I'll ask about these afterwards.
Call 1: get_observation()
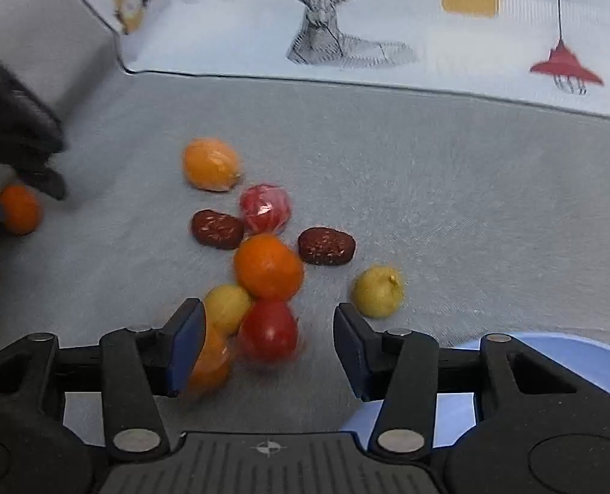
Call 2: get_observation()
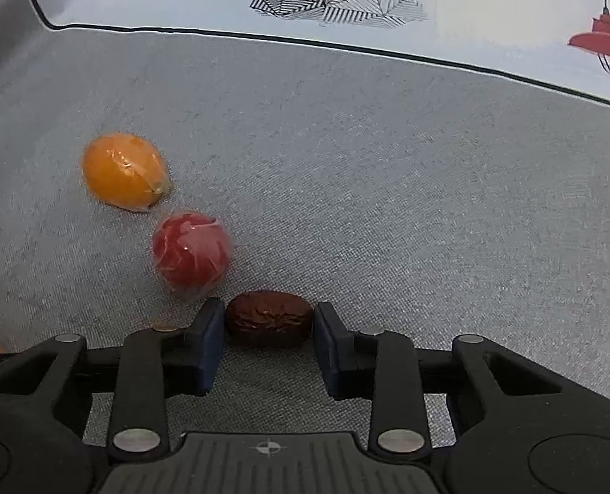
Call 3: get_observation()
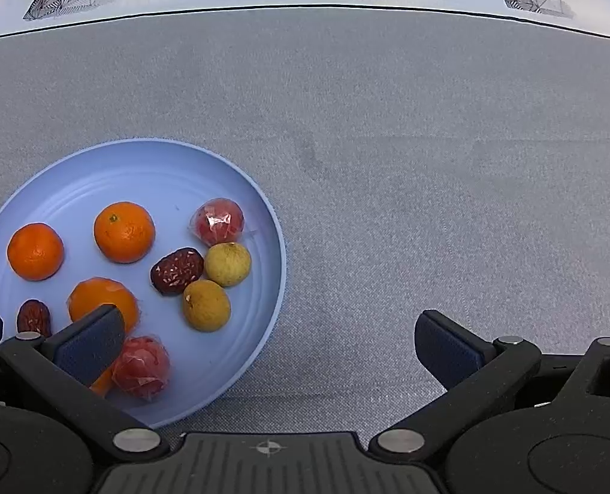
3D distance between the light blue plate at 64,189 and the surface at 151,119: 0.098 meters
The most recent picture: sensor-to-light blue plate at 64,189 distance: 0.281 meters
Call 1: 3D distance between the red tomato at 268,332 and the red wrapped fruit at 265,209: 0.080 meters
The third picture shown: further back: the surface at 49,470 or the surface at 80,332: the surface at 80,332
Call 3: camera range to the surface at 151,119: 0.340 meters
